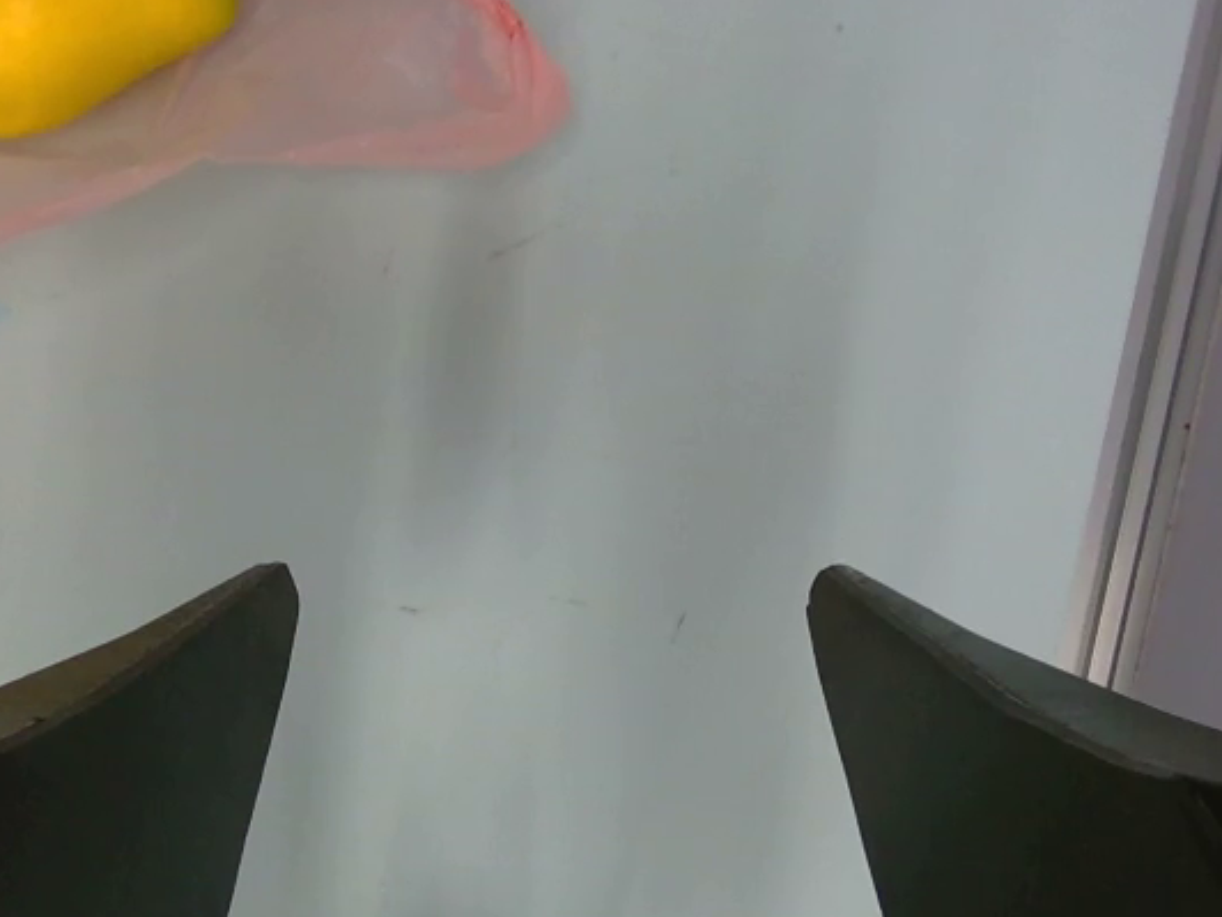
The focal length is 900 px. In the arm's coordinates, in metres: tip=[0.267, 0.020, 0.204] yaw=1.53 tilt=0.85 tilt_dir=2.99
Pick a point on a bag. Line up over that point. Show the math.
Bag: pixel (375, 49)
Going straight down, the gripper lands at: (495, 498)
Offset right in the image ≈ -0.040 m
Offset up in the image ≈ 0.156 m
Image right, in the arm's axes = (cos(yaw), sin(yaw)) = (cos(1.53), sin(1.53)) = (0.041, 0.999)
Image up, in the arm's axes = (-sin(yaw), cos(yaw)) = (-0.999, 0.041)
Move = offset right × image right + offset up × image up = -0.040 × (0.041, 0.999) + 0.156 × (-0.999, 0.041) = (-0.157, -0.034) m
Goal = tip + move = (0.267, 0.020) + (-0.157, -0.034) = (0.110, -0.014) m
Length of the move = √((-0.157)² + (-0.034)²) = 0.161 m
Lined up before the move (within 0.02 m)? 0.161 ≥ 0.02, so no
